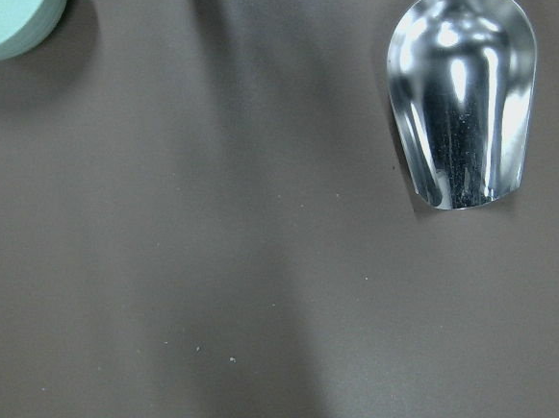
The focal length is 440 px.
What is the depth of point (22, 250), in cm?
34.5
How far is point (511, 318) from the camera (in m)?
0.309
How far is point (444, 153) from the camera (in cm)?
30.1
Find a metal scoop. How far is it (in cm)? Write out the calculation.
Location: (463, 52)
Opposite edges: (388, 75), (531, 92)
Apparent size = sqrt((531 - 388)**2 + (92 - 75)**2) = 144 px
Actual size ~ 9.3 cm
Distance from the camera = focal length * actual size / apparent size = 440 * 9.3 / 144 = 28.4 cm
